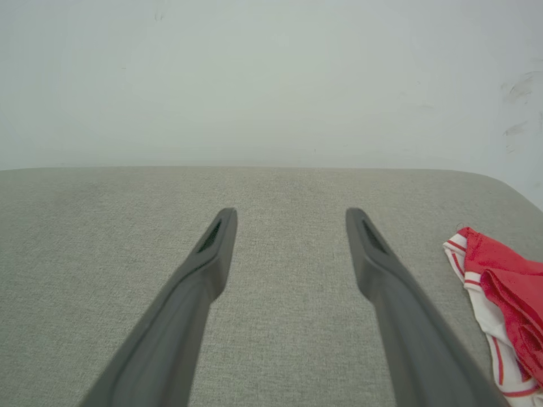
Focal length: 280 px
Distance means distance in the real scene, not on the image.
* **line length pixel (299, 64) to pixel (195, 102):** 246 millimeters
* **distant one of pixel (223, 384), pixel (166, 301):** Pixel (223, 384)
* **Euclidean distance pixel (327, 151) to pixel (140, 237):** 454 millimeters
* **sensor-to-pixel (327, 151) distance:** 650 millimeters
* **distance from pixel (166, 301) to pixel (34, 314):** 288 millimeters
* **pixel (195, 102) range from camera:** 630 millimeters
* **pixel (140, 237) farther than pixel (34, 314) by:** 81 millimeters
